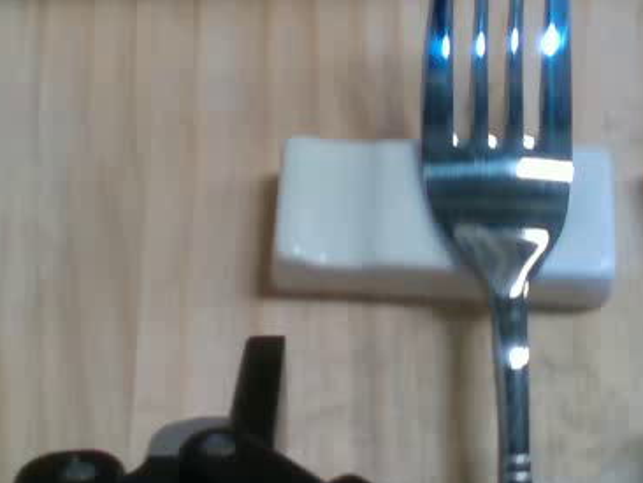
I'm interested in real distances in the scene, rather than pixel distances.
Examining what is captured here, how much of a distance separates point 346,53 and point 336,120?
0.019 metres

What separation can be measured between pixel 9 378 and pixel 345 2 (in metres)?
0.122

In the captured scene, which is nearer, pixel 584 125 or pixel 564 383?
pixel 564 383

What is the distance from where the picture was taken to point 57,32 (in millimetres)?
266

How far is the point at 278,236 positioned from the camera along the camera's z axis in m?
0.226

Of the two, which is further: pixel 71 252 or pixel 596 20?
pixel 596 20

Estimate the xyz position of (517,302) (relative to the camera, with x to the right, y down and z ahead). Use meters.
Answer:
(0.040, 0.013, 0.220)

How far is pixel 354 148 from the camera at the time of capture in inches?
9.17

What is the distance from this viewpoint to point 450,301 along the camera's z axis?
23.6cm

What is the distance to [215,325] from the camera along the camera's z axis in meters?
0.235

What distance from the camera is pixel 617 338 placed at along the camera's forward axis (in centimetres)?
23.4

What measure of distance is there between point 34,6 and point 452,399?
0.144 metres

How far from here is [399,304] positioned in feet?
0.773

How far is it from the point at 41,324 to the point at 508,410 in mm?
103

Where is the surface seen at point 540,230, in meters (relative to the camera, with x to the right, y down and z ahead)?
(0.046, -0.002, 0.222)

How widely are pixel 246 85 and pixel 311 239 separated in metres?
0.054

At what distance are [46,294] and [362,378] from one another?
73 mm

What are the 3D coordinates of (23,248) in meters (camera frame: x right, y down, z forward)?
(-0.068, 0.002, 0.243)

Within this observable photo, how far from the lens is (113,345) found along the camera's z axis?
0.766 ft

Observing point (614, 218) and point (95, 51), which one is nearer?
point (614, 218)

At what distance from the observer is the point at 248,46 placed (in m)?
0.264
